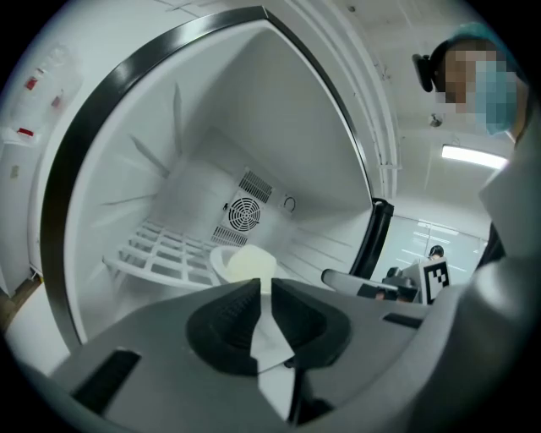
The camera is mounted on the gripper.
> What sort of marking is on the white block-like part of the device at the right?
It has a blocky black-and-white square pattern, like a printed code.
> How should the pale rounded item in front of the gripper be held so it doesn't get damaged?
Gently, with a light, steady grip
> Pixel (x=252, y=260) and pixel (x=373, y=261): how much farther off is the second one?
6.2 centimetres.
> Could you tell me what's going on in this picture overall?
A gripper with dark fingers is reaching toward the inside of an open white cabinet, where a pale rounded item sits near a white slatted rack. A person wearing a face mask and a hair covering stands off to the right in a bright, white room. Another device with a black-and-white marker is also visible on the right.
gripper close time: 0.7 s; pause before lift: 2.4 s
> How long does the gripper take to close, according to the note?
0.7 s
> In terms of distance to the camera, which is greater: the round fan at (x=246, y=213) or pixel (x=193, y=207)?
The round fan at (x=246, y=213).
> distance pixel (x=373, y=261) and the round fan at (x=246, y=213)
31.4 centimetres.
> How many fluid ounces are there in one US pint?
One US pint is 16 US fluid ounces.
